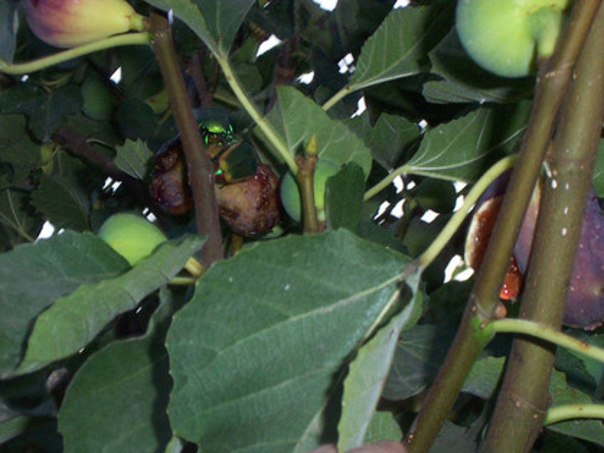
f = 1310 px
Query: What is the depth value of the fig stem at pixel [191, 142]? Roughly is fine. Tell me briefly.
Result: The depth of the fig stem at pixel [191, 142] is 25 inches.
